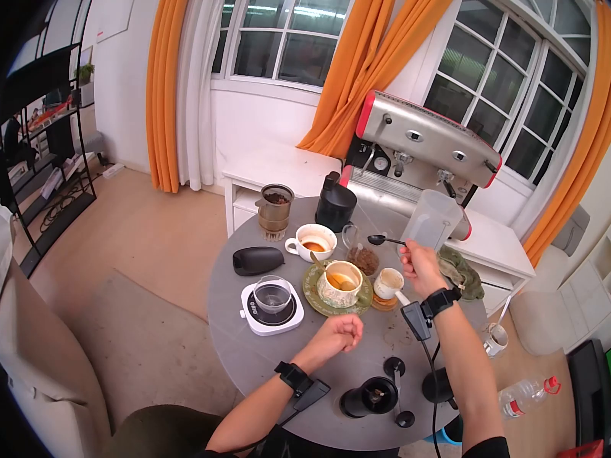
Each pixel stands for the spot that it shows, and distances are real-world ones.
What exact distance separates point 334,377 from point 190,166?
1.72 metres

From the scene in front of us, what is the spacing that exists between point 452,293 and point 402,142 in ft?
2.17

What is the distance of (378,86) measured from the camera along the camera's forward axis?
3.389ft

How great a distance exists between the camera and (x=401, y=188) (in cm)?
97.8

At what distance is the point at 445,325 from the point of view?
0.30 meters

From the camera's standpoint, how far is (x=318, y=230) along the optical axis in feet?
2.06

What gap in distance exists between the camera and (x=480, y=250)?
99.1 centimetres

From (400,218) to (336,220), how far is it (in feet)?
1.00

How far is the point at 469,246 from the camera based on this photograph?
0.98 meters

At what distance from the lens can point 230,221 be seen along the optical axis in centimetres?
123.5

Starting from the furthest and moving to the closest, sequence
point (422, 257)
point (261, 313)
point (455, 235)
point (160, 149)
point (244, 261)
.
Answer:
point (160, 149) > point (455, 235) > point (244, 261) > point (261, 313) > point (422, 257)

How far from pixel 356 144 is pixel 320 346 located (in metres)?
0.84

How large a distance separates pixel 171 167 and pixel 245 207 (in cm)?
79.9

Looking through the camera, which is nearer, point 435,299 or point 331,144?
point 435,299

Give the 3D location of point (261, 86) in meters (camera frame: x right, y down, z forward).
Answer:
(-0.312, -0.924, 1.312)

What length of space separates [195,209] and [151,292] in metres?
0.78

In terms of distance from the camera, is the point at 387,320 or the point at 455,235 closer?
the point at 387,320

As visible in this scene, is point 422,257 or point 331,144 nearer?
point 422,257

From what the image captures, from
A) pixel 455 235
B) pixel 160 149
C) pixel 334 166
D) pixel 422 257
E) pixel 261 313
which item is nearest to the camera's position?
pixel 422 257

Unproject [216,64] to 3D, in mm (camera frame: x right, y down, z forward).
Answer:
(-648, -1111, 1238)

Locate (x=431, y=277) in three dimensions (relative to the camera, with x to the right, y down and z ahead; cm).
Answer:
(20.7, 8.1, 34.3)

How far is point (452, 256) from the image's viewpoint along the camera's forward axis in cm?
66.6

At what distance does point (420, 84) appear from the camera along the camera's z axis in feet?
3.40
